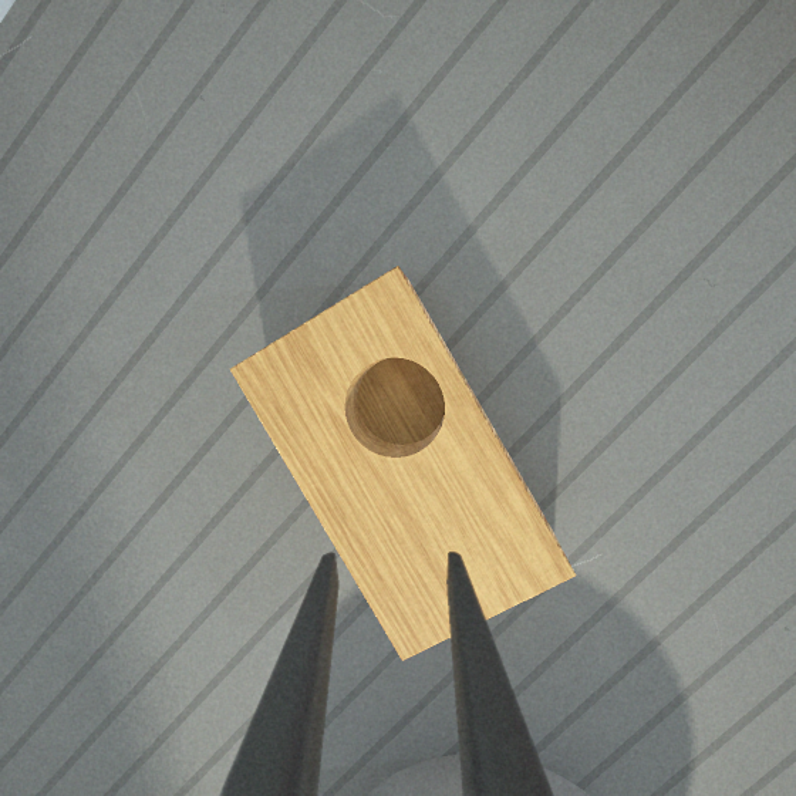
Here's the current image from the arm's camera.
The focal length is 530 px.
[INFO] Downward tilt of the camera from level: 82 degrees
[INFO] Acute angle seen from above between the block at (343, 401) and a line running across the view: 60 degrees
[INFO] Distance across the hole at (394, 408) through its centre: 0.04 meters
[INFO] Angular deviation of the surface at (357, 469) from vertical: 90 degrees
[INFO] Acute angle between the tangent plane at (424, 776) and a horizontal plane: 85 degrees
